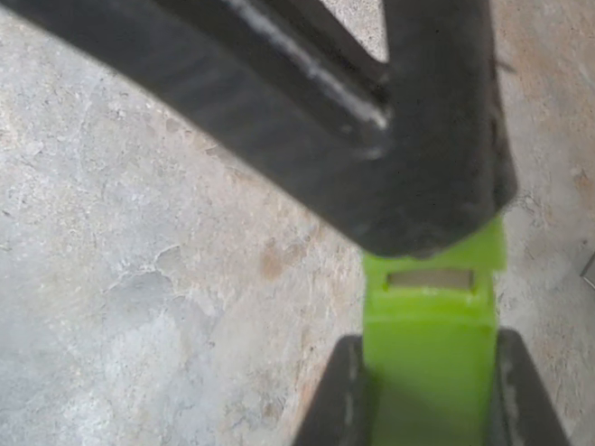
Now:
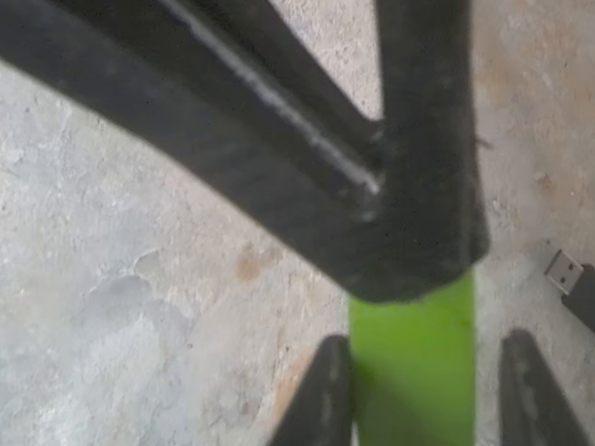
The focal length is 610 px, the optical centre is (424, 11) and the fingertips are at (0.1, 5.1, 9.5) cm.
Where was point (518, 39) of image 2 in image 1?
[553, 27]
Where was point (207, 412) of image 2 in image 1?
[230, 412]
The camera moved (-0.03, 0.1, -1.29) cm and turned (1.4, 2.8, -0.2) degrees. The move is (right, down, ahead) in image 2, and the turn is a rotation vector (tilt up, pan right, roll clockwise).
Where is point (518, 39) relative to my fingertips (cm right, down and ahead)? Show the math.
In image 1: (553, 27)
Lens distortion: small
With the camera's turn undone = (553, 27) rotated by (-1.4, -2.8, 0.2) degrees = (522, 42)
Shift in x = 522 - 518 = 4 px, too small to triangulate
Depth: about 27.7 cm
Right of the camera = (x - centre x) * depth / focal length = (518 - 424) * 27.7 / 610 = 4.3 cm
Down from the camera = (y - centre y) * depth / focal length = (39 - 11) * 27.7 / 610 = 1.3 cm
Offset = (right, down, depth) - fingertips = (4.3, 1.3, 27.7) - (0.1, 5.1, 9.5) = (4.2, -3.8, 18.2) cm
If I closed now, would that point be between the fingertips? no
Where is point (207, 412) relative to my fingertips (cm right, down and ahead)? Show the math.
In image 1: (230, 412)
Lens distortion: small
With the camera's turn undone = (230, 412) rotated by (-1.4, -2.8, 0.2) degrees = (192, 440)
Shift in y = 440 - 412 = 28 px
Pixels from centre = 440 - 11 = 429 px
Depth = (focal length * move down - pixels from centre * move ahead) / shift = (610 * 0.1 - 429 * (-1.29)) / 28 = (61 - (-553.41)) / 28 = 614.41 / 28 = 21.9 cm
Right of the camera: about -7.8 cm
Down from the camera: about 13.4 cm
Offset = (right, down, depth) - fingertips = (-7.8, 13.4, 21.9) - (0.1, 5.1, 9.5) = (-7.9, 8.3, 12.4) cm
If I closed now, would that point be between the fingertips? no
